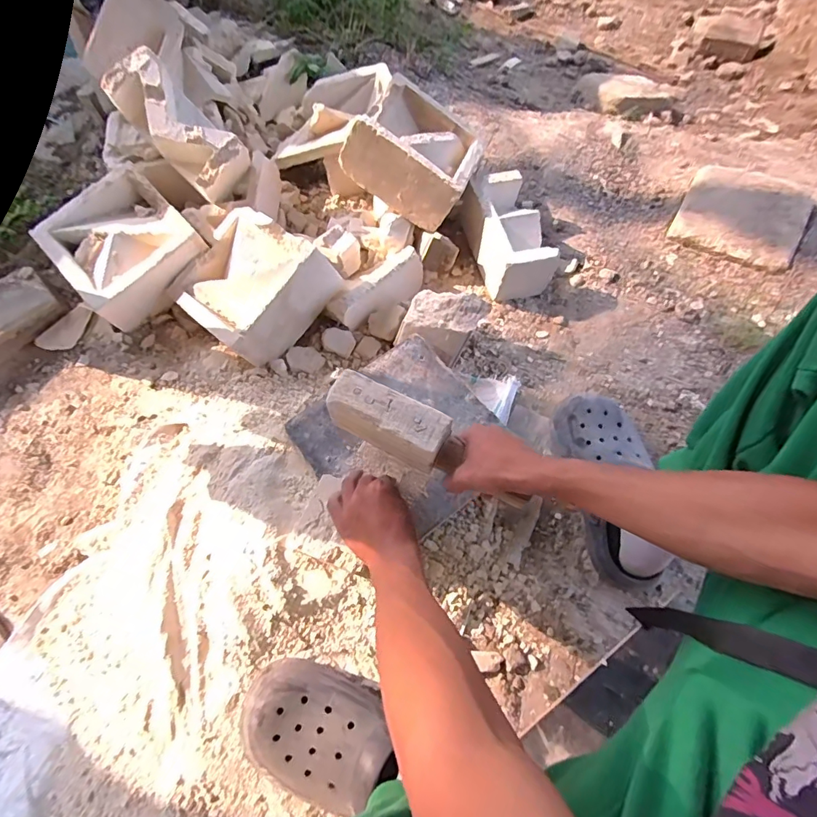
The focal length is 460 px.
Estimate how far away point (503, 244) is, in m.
0.765
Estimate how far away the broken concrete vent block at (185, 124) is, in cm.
75.5
